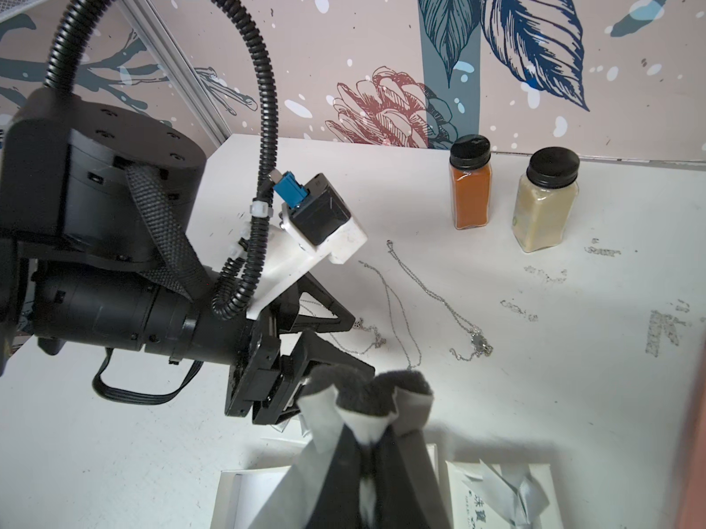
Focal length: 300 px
- Straight-line distance, pixel column 448, row 488 to pixel column 429, row 408 (centimetres)?
- 17.9 centimetres
- i need the depth for pixel column 548, row 174
Report lengths in centimetres.
- 26.9 centimetres
- the depth at pixel column 429, row 408 (centimetres)?
- 9.7 centimetres
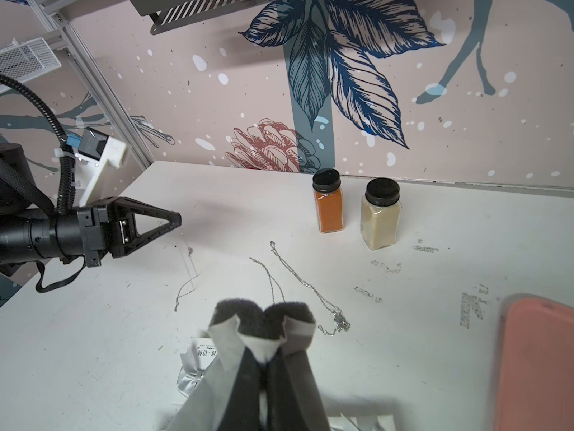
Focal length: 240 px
- Straight-line distance, pixel column 272, row 61 to pixel column 479, row 143 (centimetres)?
- 39.3 centimetres
- i need the depth for pixel column 308, row 135
Report lengths in centimetres.
- 55.0 centimetres
- the depth at pixel column 388, row 49 (centimetres)?
- 40.3 centimetres
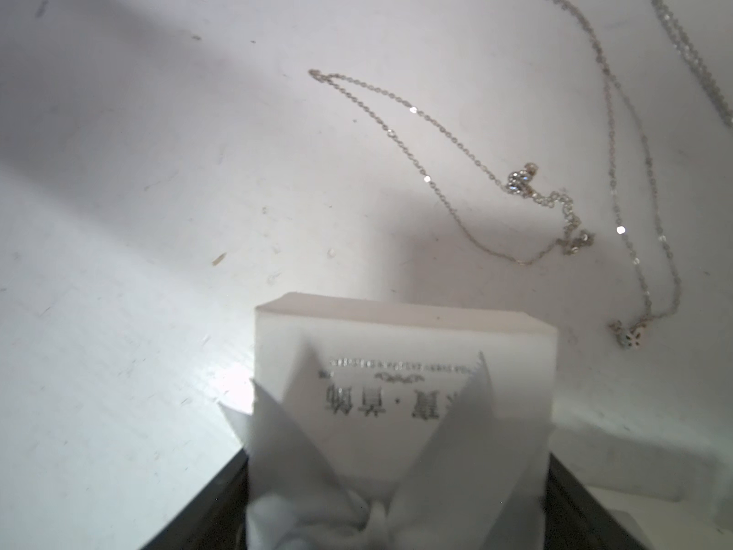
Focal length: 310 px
- Straight-line distance, pixel column 620, row 369 to pixel column 719, row 208 (centimetres)?
- 7.8 centimetres
- i need the depth for pixel column 376, row 272
Report lengths in centimetres.
- 14.6 centimetres
- the depth at pixel column 217, row 188 (centimetres)?
- 16.0 centimetres
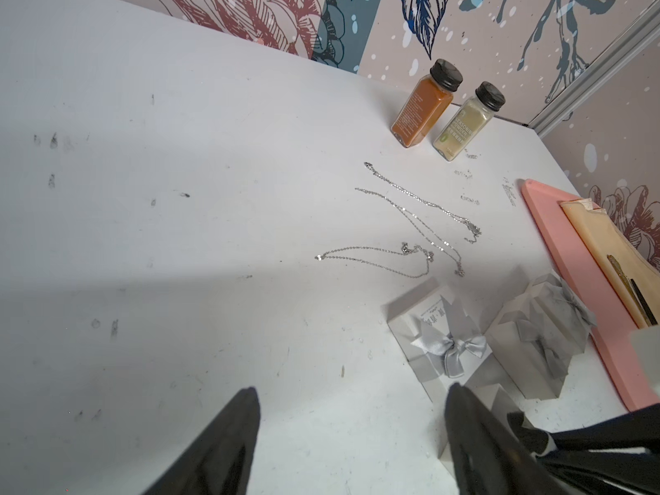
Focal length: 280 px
- Straight-line distance, pixel column 552, row 359 to pixel column 138, row 314 (centimetres)?
- 35.8 centimetres
- i need the depth for pixel column 552, row 359
Report lengths in centimetres.
- 25.9 centimetres
- the depth at pixel column 594, row 377 (centimetres)?
- 33.0 centimetres
